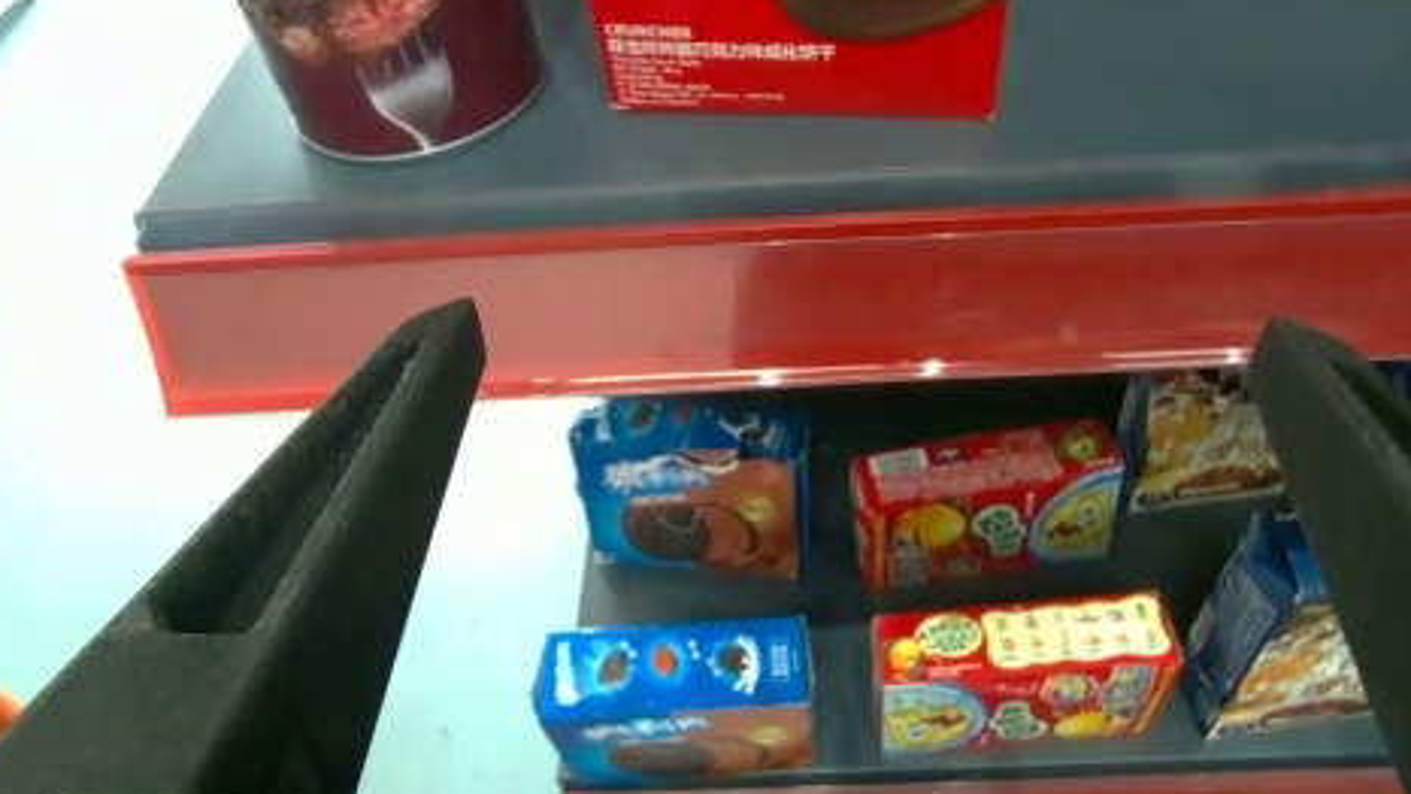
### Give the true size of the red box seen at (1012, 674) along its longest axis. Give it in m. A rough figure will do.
about 0.14 m

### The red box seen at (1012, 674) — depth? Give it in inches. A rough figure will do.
about 18 in

